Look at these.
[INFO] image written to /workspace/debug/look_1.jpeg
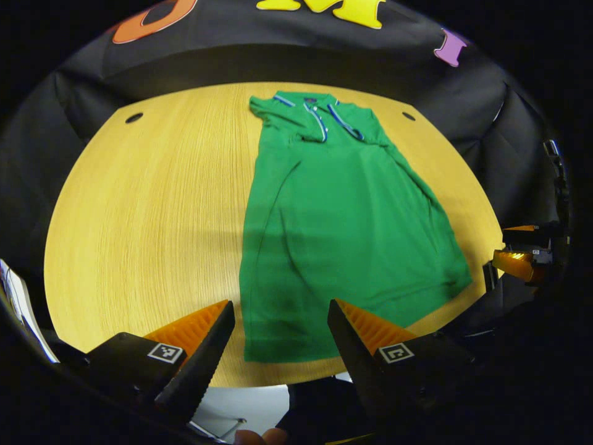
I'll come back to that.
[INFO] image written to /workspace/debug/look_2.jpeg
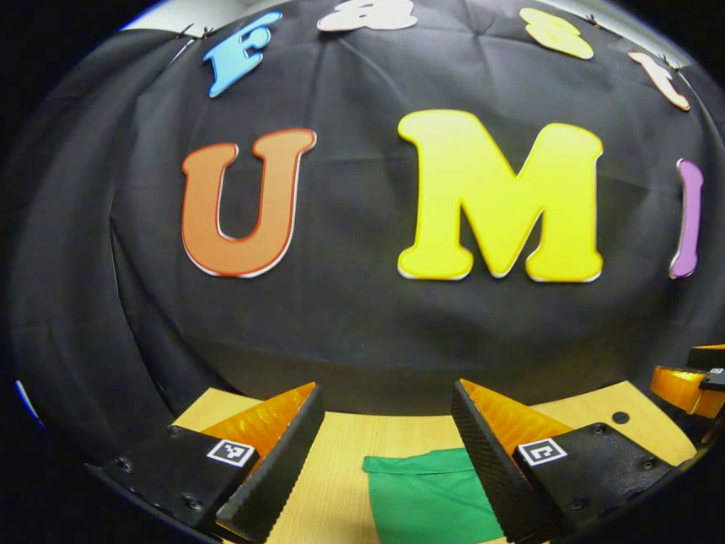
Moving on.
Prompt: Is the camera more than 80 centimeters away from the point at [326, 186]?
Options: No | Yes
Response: No

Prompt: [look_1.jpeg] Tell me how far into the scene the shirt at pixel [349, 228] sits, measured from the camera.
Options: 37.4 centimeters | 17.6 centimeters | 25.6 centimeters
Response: 25.6 centimeters

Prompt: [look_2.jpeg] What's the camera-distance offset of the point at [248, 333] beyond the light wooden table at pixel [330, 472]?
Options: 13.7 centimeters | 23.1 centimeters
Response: 13.7 centimeters

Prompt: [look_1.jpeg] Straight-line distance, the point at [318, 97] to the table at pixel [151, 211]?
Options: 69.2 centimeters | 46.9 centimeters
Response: 46.9 centimeters

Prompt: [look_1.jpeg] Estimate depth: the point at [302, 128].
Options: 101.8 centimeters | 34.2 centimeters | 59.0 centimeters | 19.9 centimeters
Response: 34.2 centimeters

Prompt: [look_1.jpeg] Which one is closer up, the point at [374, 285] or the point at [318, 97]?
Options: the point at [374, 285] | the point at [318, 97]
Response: the point at [374, 285]

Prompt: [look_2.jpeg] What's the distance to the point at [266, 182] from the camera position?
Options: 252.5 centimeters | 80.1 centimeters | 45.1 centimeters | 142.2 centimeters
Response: 45.1 centimeters

